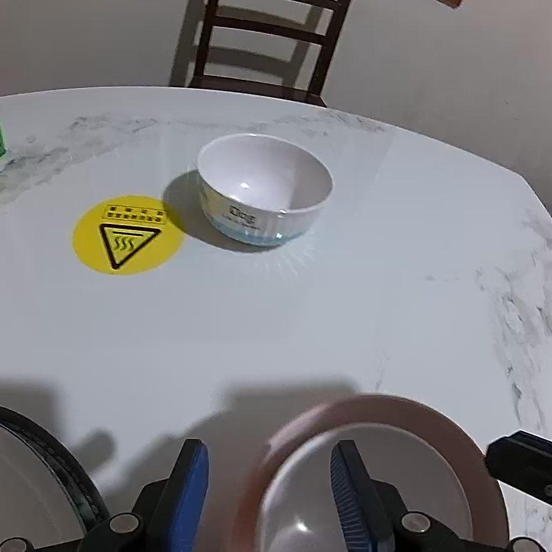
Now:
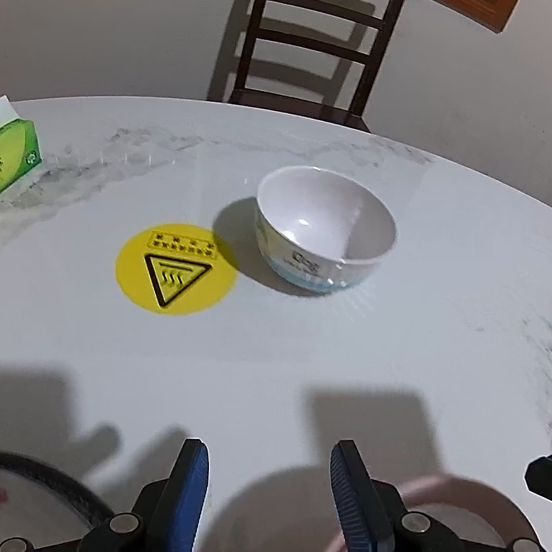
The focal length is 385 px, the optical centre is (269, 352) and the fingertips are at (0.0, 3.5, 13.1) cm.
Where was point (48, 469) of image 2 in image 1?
[9, 413]
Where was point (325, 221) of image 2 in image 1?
[267, 183]
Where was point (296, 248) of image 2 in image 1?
[233, 202]
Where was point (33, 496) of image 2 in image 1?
out of view
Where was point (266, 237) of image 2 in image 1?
[207, 198]
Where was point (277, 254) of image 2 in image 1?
[217, 212]
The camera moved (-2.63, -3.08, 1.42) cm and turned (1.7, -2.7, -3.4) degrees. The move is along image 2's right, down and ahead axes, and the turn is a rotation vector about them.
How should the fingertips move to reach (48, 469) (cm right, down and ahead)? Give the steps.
In image 1: (9, 413)
Lens distortion: too large to triangulate
Depth ≈ 17.5 cm
Right of the camera ≈ -11.8 cm
Down from the camera ≈ 6.3 cm
Offset = (right, down, depth) - fingertips = (-11.8, 6.3, 17.5) - (0.0, 3.5, 13.1) = (-11.8, 2.8, 4.4) cm
Between the fingers? no
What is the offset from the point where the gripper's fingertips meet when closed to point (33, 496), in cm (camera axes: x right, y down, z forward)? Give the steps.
In image 1: out of view, so can't triangulate
Depth ≈ 16.0 cm
Right of the camera ≈ -12.1 cm
Down from the camera ≈ 7.4 cm
Offset = (right, down, depth) - fingertips = (-12.1, 7.4, 16.0) - (0.0, 3.5, 13.1) = (-12.1, 3.9, 2.9) cm
Between the fingers? no
